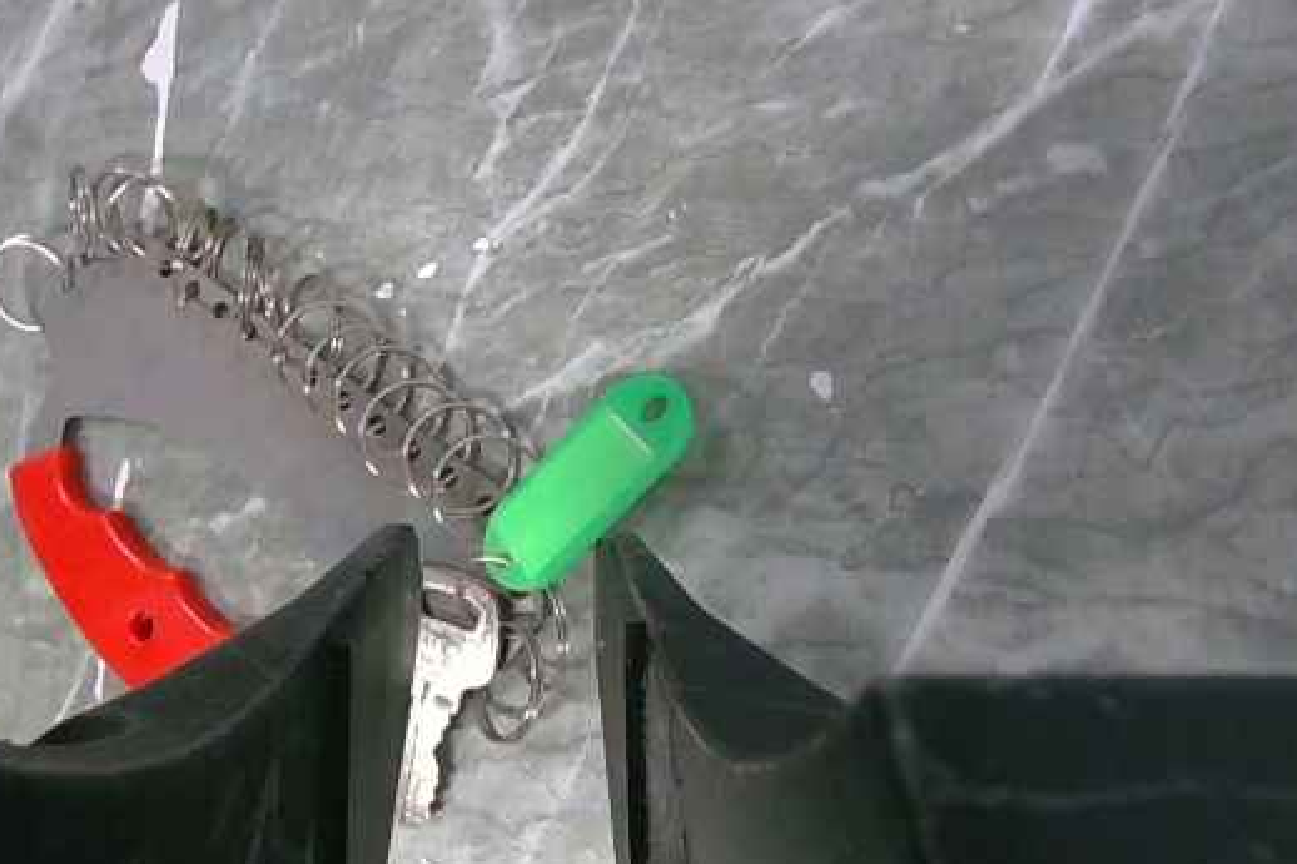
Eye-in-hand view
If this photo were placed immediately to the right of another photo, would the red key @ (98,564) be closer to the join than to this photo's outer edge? yes
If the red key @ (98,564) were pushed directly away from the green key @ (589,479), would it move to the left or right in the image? left
